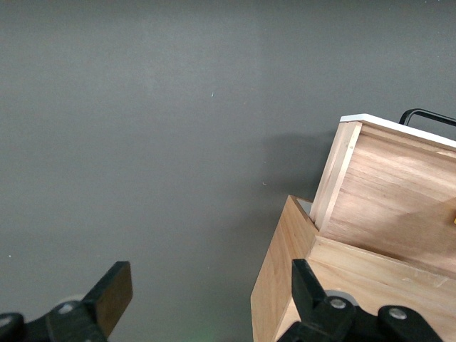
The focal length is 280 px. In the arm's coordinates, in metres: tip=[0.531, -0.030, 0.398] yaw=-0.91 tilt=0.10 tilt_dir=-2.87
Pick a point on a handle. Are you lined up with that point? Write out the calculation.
Handle: pixel (418, 112)
Where the gripper would land: (233, 167)
Gap right in the picture ≈ 0.276 m
Gap up in the picture ≈ 0.102 m
Picture right, in the arm's axes = (cos(yaw), sin(yaw)) = (cos(-0.91), sin(-0.91)) = (0.614, -0.790)
Picture up, in the arm's axes = (-sin(yaw), cos(yaw)) = (0.790, 0.614)
Move = gap right × picture right + gap up × picture up = 0.276 × (0.614, -0.790) + 0.102 × (0.790, 0.614) = (0.250, -0.155) m
Goal = tip + move = (0.531, -0.030) + (0.250, -0.155) = (0.781, -0.185) m
Distance to move = √(0.250² + (-0.155)²) = 0.294 m
Lined up (within 0.02 m)? 0.294 ≥ 0.02, so no
